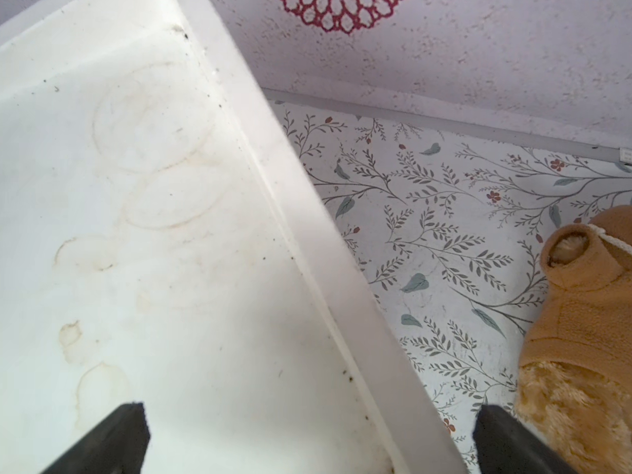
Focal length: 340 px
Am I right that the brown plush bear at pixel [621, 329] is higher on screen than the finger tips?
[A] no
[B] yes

[B] yes

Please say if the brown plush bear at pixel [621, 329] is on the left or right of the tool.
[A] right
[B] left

[A] right

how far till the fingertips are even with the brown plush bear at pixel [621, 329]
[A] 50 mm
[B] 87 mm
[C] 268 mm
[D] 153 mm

[D] 153 mm

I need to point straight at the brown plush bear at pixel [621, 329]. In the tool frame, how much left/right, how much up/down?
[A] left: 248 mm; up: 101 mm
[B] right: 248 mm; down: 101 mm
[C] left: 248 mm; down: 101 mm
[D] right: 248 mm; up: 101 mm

[B] right: 248 mm; down: 101 mm

